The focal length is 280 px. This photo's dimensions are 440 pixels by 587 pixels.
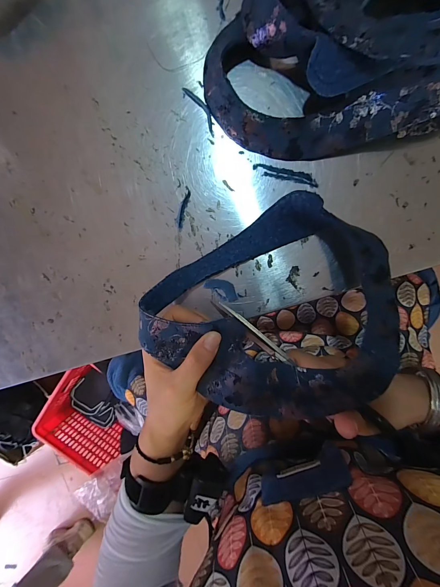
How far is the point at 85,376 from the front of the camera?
41.47 inches

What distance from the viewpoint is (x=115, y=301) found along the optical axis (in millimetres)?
324

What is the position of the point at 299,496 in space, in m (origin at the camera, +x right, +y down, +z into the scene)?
(0.064, 0.163, 0.224)

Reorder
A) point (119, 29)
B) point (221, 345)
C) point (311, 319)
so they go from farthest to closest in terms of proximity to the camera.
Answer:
point (311, 319) > point (119, 29) > point (221, 345)

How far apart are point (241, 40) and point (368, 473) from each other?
404mm

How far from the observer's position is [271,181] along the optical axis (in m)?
0.294

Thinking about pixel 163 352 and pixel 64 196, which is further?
pixel 64 196

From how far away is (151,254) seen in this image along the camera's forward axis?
315 mm

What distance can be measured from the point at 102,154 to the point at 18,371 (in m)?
0.280

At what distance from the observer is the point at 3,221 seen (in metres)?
0.331

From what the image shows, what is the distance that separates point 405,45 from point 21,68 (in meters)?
0.391

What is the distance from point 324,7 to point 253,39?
0.207ft

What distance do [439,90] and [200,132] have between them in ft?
0.705

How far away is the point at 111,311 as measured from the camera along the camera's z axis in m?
0.325

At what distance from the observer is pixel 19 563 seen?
148.5cm

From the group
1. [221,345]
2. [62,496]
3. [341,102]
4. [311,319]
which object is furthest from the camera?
[62,496]

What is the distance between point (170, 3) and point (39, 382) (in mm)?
1196

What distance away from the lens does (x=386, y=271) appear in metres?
0.255

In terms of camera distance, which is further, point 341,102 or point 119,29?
point 119,29

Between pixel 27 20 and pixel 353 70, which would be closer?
pixel 353 70

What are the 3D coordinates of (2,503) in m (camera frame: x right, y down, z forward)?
(-1.088, 1.050, 1.395)

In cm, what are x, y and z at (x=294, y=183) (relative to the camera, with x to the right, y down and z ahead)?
(7.8, -11.5, 29.2)

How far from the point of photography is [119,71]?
30.2 centimetres
